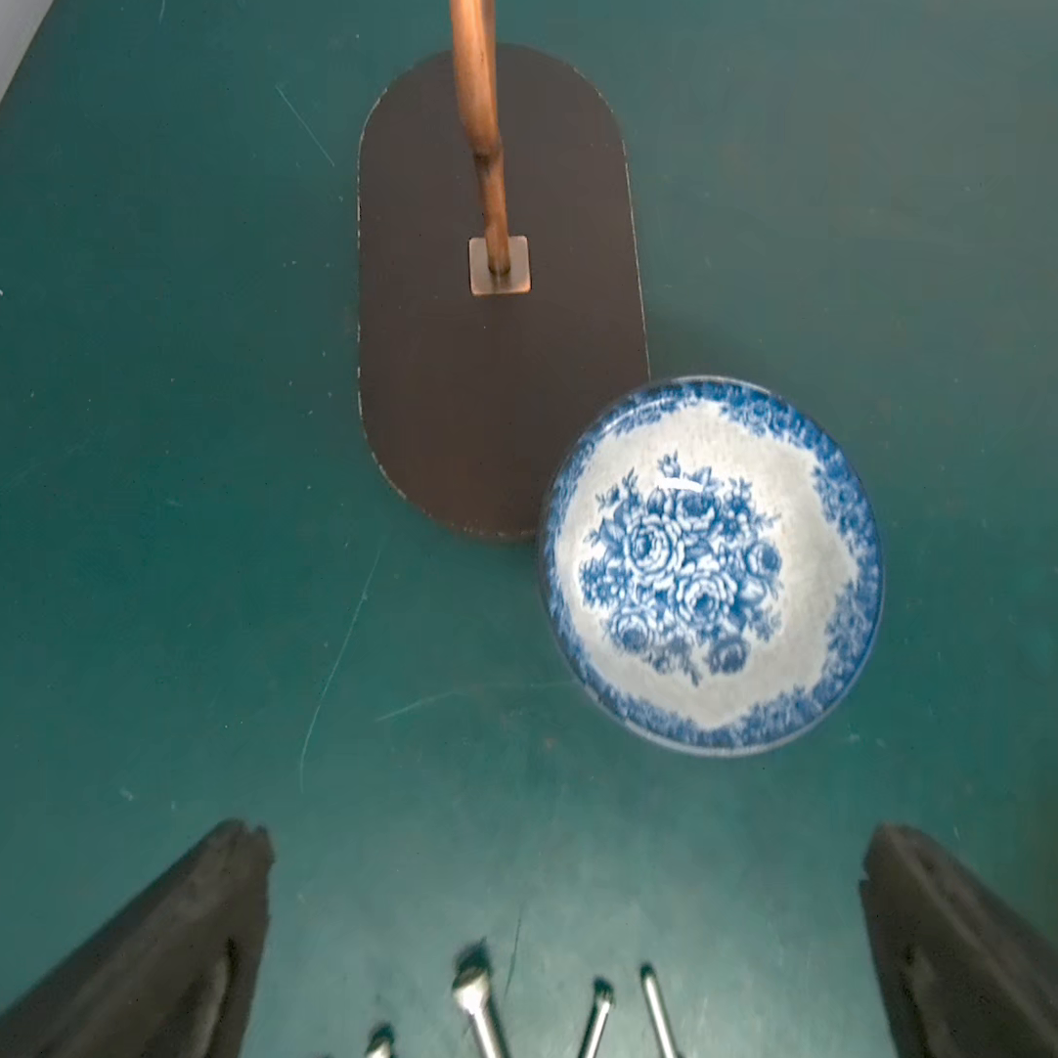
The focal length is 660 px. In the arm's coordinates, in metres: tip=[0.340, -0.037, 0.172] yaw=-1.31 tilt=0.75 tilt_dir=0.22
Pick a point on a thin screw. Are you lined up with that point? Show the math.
Thin screw: at (476, 982)
Where the gripper would land, going straight down: (553, 759)
Gap right in the picture ≈ -0.026 m
Gap up in the picture ≈ -0.068 m
Picture right, in the arm's axes = (cos(yaw), sin(yaw)) = (cos(-1.31), sin(-1.31)) = (0.258, -0.966)
Picture up, in the arm's axes = (-sin(yaw), cos(yaw)) = (0.966, 0.258)
Move = gap right × picture right + gap up × picture up = -0.026 × (0.258, -0.966) + (-0.068) × (0.966, 0.258) = (-0.072, 0.008) m
Goal = tip + move = (0.340, -0.037) + (-0.072, 0.008) = (0.268, -0.029) m
Length of the move = √((-0.072)² + 0.008²) = 0.072 m
Lined up (within 0.02 m)? 0.072 ≥ 0.02, so no
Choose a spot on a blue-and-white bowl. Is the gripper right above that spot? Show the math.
Blue-and-white bowl: at (711, 570)
Where the gripper would land, going straight down: (553, 759)
Gap right in the picture ≈ 0.062 m
Gap up in the picture ≈ 0.067 m
Picture right, in the arm's axes = (cos(yaw), sin(yaw)) = (cos(-1.31), sin(-1.31)) = (0.258, -0.966)
Picture up, in the arm's axes = (-sin(yaw), cos(yaw)) = (0.966, 0.258)
Move = gap right × picture right + gap up × picture up = 0.062 × (0.258, -0.966) + 0.067 × (0.966, 0.258) = (0.081, -0.043) m
Goal = tip + move = (0.340, -0.037) + (0.081, -0.043) = (0.421, -0.080) m
Length of the move = √(0.081² + (-0.043)²) = 0.092 m
Lined up (within 0.02 m)? 0.092 ≥ 0.02, so no
